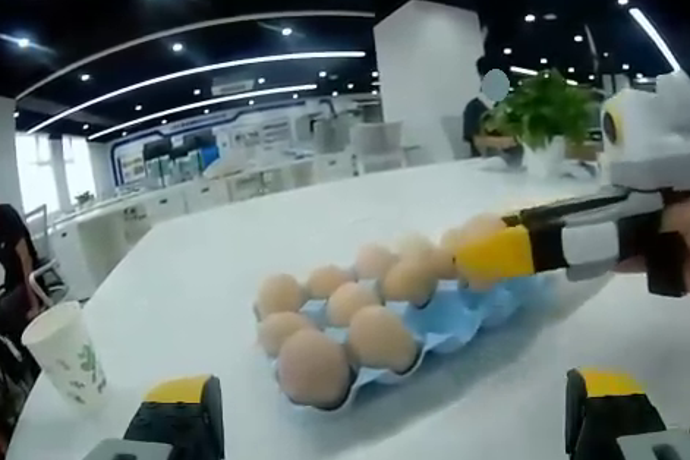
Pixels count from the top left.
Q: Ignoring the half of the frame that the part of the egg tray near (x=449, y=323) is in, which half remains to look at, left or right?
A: Left
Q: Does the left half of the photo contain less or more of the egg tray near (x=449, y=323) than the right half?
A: Less
